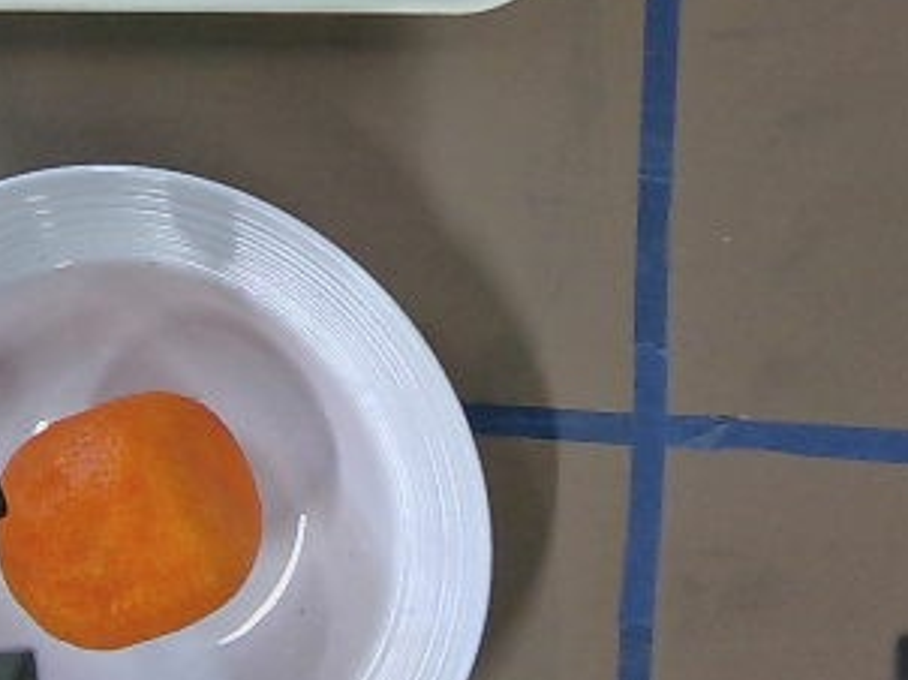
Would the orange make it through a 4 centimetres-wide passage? no
